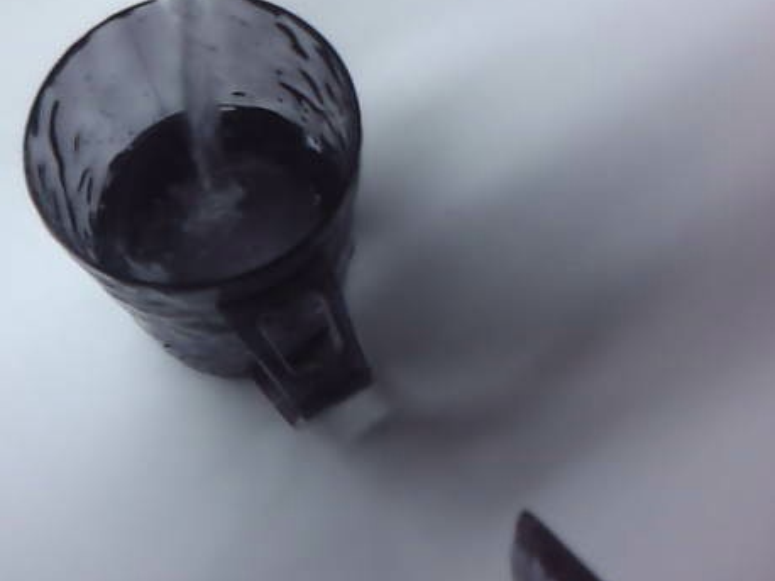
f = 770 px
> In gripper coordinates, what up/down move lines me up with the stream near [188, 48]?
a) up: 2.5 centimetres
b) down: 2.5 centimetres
a) up: 2.5 centimetres
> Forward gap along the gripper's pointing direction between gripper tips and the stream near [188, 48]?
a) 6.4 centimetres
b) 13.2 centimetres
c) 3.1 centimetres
b) 13.2 centimetres
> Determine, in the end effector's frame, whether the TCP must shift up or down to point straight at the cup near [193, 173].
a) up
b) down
b) down
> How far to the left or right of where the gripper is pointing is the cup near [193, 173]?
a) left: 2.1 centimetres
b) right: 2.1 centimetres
a) left: 2.1 centimetres
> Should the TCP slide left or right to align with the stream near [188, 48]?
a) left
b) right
a) left
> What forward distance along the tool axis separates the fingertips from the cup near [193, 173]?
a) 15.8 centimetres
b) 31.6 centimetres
a) 15.8 centimetres
